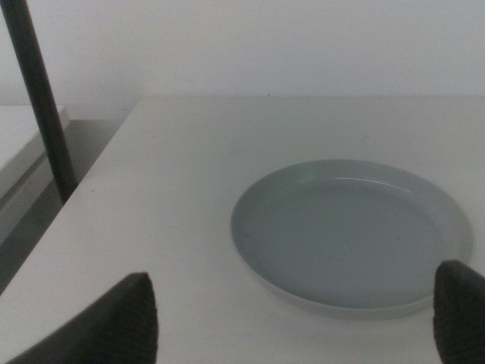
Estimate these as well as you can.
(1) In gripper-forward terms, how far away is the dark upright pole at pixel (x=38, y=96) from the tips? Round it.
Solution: 29cm
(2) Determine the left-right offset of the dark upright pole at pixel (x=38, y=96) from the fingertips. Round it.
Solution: 21cm left
